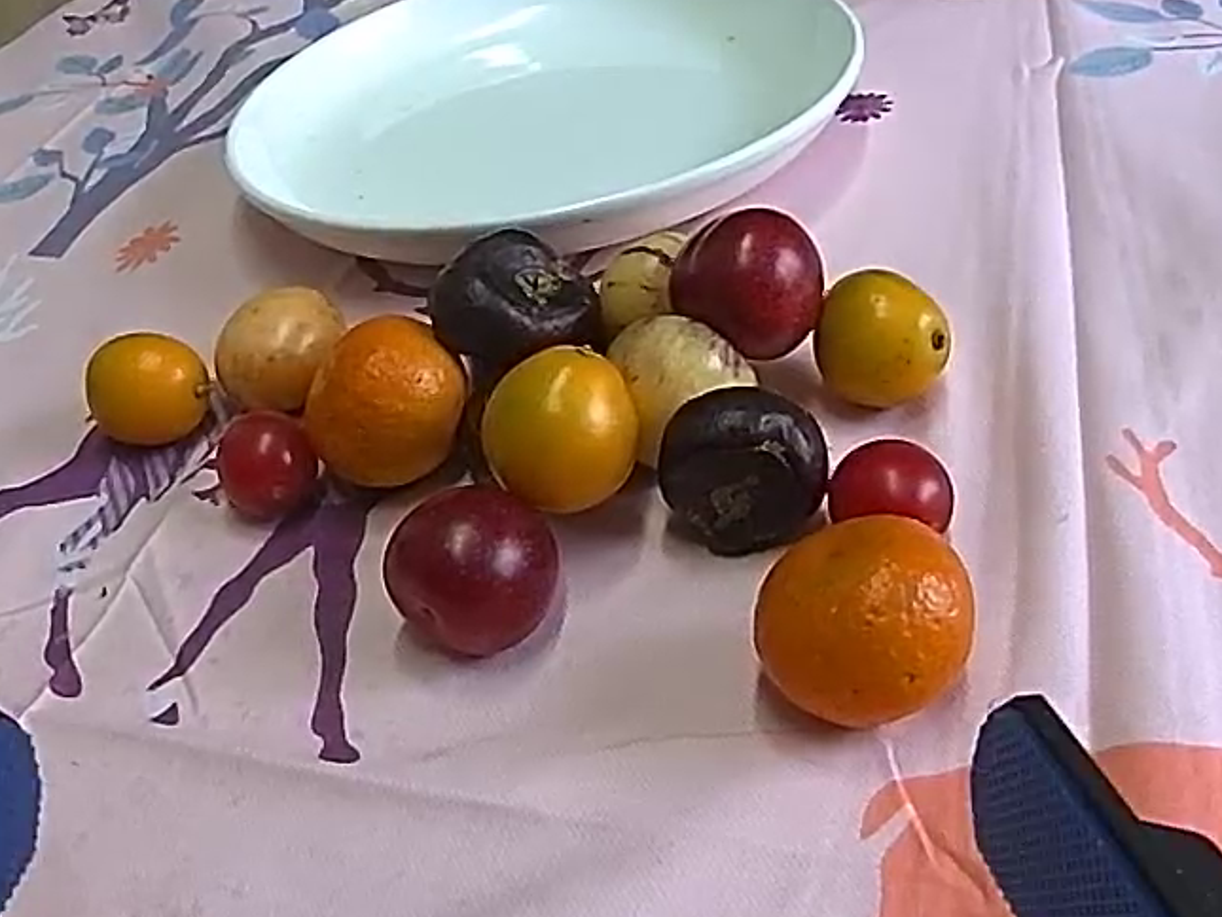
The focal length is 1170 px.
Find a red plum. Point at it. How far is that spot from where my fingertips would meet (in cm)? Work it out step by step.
Where the fingertips would meet: at (519, 708), depth ≈ 12.9 cm
Red plum: at (476, 567), depth ≈ 25.7 cm
Forward = object depth − fingertip depth = 25.7 − 12.9 = 12.8 cm
Right of the fingertips ≈ -0.9 cm
Down from the fingertips ≈ 0.4 cm
Straight-line distance = √(forward² + right² + down²) = √(12.8² + (-0.9)² + 0.4²) = 12.8 cm
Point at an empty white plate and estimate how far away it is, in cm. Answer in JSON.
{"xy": [542, 99], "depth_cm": 49.3}
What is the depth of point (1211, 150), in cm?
35.8
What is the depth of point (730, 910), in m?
0.204
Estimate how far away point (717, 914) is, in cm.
20.4
